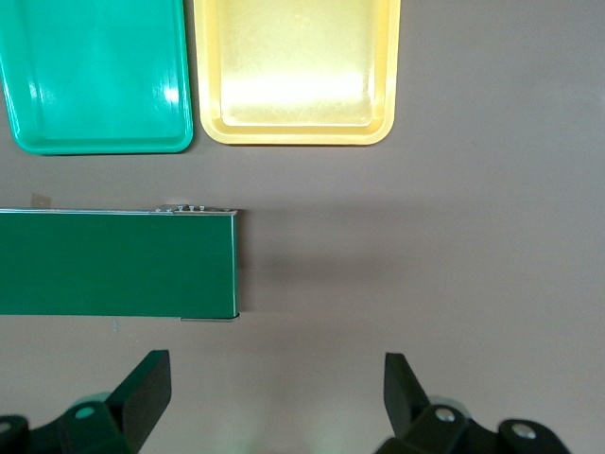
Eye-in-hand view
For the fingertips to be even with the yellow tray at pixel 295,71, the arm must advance 0.376 meters.
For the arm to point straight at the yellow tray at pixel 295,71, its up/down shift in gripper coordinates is 0.238 meters up.
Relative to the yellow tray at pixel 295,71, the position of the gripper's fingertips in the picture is lower.
